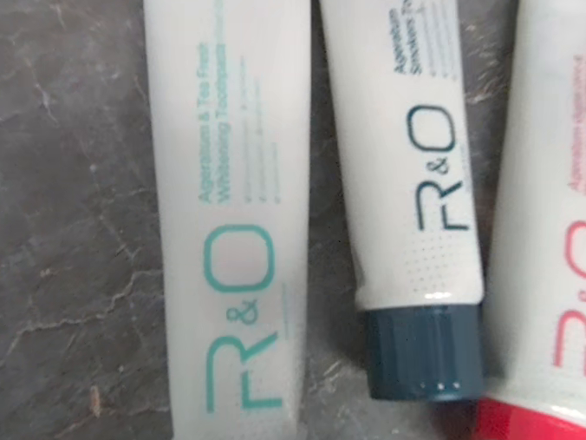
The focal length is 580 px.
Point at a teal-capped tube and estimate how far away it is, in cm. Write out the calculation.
Position in the image: (232, 197)
Opposite edges: (162, 236), (308, 228)
Apparent span = √((308 - 162)² + (236 - 228)²) = 146 px
Actual span ≈ 3.3 cm
Depth = focal length × actual span / apparent span = 580 × 3.3 / 146 = 13.1 cm
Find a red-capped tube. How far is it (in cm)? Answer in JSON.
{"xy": [566, 214], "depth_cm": 14.6}
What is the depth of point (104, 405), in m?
0.137
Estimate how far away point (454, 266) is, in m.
0.129
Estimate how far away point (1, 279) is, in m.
0.138
